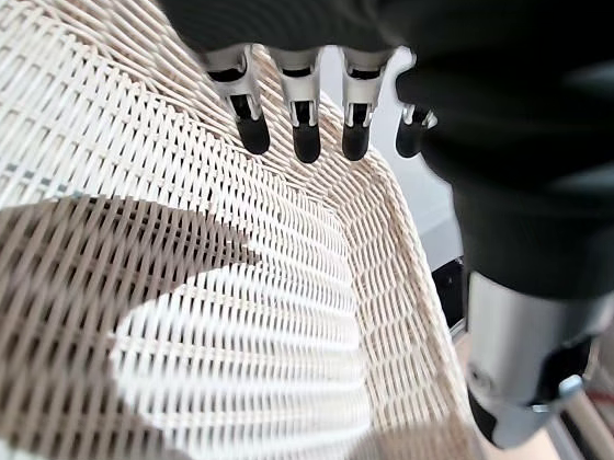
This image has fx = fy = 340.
Pixel x=292, y=443 or pixel x=33, y=314, farther from camera?
Answer: pixel x=292, y=443
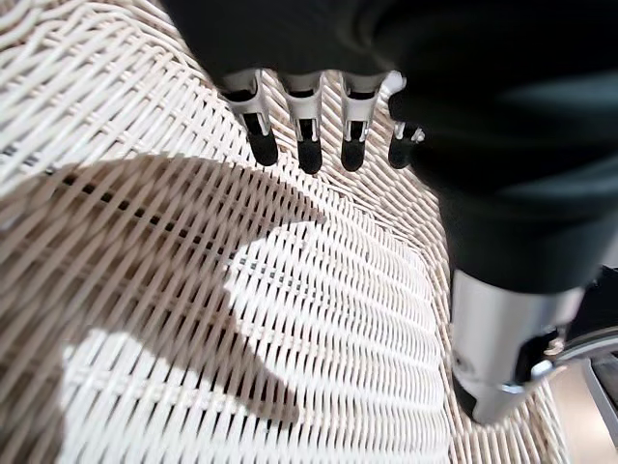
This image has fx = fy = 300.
Pixel x=507, y=352 or pixel x=98, y=117, farther from camera?
Answer: pixel x=98, y=117
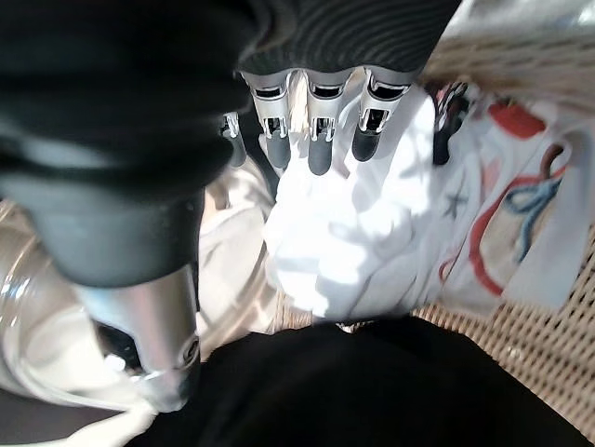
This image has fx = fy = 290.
Pixel x=384, y=114 or pixel x=390, y=32, farther from camera?
Answer: pixel x=384, y=114
